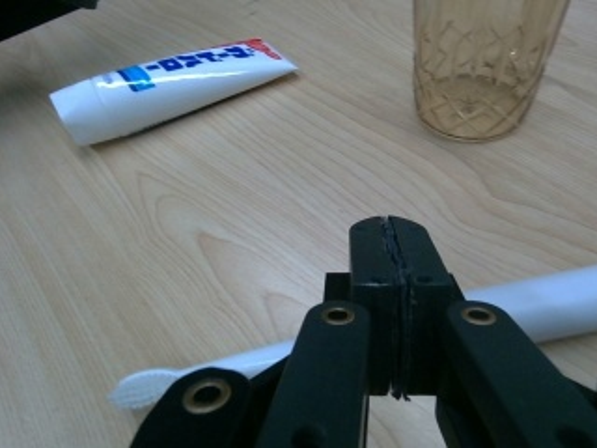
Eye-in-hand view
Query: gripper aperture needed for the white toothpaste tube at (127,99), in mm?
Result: 35 mm.
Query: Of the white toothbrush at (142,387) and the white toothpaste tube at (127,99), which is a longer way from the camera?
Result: The white toothpaste tube.
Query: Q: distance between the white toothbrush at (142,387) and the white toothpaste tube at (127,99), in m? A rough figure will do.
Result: 0.18 m.
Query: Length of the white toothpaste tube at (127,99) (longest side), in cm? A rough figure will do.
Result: 14 cm.
